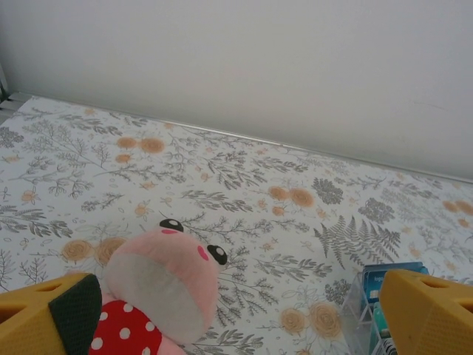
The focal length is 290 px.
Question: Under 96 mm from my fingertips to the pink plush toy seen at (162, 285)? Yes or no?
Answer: No.

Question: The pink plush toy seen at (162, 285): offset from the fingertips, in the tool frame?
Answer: Left by 64 mm, then down by 117 mm, then forward by 114 mm.

